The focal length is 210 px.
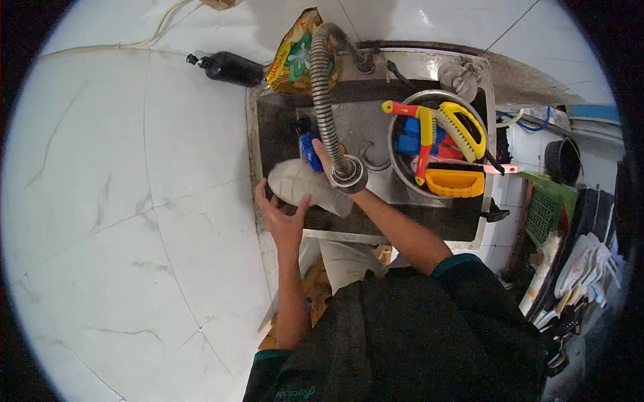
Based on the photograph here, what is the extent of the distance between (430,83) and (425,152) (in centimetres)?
16.5

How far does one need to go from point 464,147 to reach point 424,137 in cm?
8.3

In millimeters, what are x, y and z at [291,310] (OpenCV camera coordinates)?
(-52, 209, 380)

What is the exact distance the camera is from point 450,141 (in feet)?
1.08

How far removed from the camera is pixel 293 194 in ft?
1.38

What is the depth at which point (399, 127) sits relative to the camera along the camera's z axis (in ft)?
1.18

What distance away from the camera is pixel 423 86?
0.34 meters

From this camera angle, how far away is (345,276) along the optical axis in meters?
0.54

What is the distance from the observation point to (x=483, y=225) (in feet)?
1.20

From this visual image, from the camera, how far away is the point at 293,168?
0.42 metres

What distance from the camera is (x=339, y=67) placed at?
35.9 cm

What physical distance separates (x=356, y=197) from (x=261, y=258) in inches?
15.06

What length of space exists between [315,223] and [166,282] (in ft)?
1.57

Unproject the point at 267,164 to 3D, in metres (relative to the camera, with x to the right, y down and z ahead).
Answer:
(-0.133, -0.117, 0.531)

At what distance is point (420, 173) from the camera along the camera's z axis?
35.3 cm

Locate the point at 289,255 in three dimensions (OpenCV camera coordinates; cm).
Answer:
(-5.4, 9.4, 40.1)
